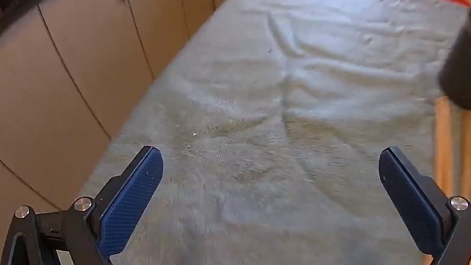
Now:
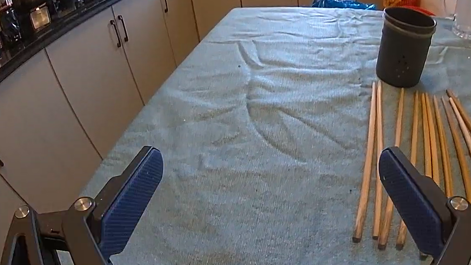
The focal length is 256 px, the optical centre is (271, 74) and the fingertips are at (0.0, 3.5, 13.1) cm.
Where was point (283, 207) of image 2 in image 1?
out of view
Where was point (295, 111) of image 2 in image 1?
[349, 134]
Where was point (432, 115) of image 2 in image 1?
out of view
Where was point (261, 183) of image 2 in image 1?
[306, 250]
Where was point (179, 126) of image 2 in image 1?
[187, 143]
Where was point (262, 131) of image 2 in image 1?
[305, 163]
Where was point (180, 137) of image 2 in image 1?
[188, 162]
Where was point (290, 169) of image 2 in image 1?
[345, 230]
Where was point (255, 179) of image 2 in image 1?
[297, 244]
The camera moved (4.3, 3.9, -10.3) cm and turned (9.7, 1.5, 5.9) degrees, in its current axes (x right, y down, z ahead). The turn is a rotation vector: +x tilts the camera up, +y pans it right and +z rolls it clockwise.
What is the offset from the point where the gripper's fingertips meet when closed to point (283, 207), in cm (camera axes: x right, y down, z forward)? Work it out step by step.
Same point in image 1: out of view, so can't triangulate
Depth ≈ 20.3 cm
Right of the camera ≈ 1.0 cm
Down from the camera ≈ 11.6 cm
Offset = (right, down, depth) - fingertips = (1.0, 11.6, 20.3) - (0.0, 3.5, 13.1) = (1.0, 8.1, 7.2) cm
Would the fingertips close on that exact spot? no
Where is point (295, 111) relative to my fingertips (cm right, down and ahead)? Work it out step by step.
Same point in image 1: (349, 134)
Lens distortion: small
Corrected for the turn = (349, 134) rotated by (-9.7, -1.5, -5.9) degrees = (354, 173)
Shift in y = 173 - 111 = 62 px
Pixels from centre = 173 - 74 = 99 px
Depth = (focal length * move down - pixels from centre * move ahead) / shift = (256 * 3.9 - 99 * (-10.3)) / 62 = (998.4 - (-1019.7)) / 62 = 2018.1 / 62 = 32.5 cm
Right of the camera = (x - centre x) * depth / focal length = (295 - 271) * 32.5 / 256 = 3.0 cm
Down from the camera = (y - centre y) * depth / focal length = (111 - 74) * 32.5 / 256 = 4.7 cm
Offset = (right, down, depth) - fingertips = (3.0, 4.7, 32.5) - (0.0, 3.5, 13.1) = (3.0, 1.2, 19.4) cm
Would the fingertips close on that exact spot? no
